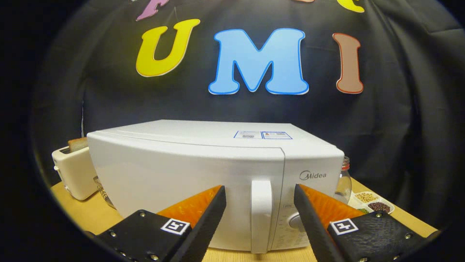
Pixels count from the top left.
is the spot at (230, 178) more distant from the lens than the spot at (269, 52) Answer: No
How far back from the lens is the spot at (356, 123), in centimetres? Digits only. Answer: 46.8
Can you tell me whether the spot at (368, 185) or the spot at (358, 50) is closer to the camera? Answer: spot at (358, 50)
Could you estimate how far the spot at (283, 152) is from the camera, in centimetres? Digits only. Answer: 15.4
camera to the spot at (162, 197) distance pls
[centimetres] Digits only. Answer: 18.1
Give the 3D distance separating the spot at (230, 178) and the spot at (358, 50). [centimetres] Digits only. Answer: 71.0
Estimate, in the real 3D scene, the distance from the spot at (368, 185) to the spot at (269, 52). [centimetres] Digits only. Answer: 77.5
